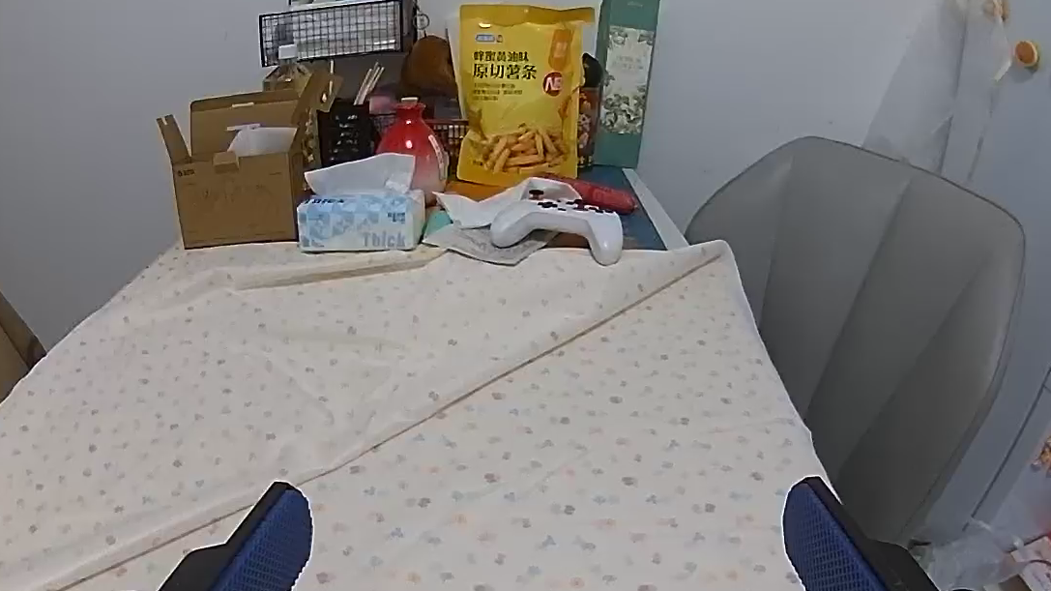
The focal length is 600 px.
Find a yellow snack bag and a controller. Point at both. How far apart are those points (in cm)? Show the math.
Yellow snack bag: pixel (520, 55), depth ≈ 82.8 cm
Controller: pixel (563, 217), depth ≈ 67.7 cm
Offset across the image ≈ 28.2 cm
Depth offset = 82.8 - 67.7 = 15.1 cm
Total distance = √(offset across the image² + depth offset²) = √(28.2² + 15.1²) = 32.0 cm
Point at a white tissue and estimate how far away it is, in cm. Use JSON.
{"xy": [380, 173], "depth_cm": 65.0}
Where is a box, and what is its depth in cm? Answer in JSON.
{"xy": [230, 195], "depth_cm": 64.1}
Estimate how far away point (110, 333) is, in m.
0.479
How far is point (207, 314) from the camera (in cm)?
51.9
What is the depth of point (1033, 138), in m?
0.805
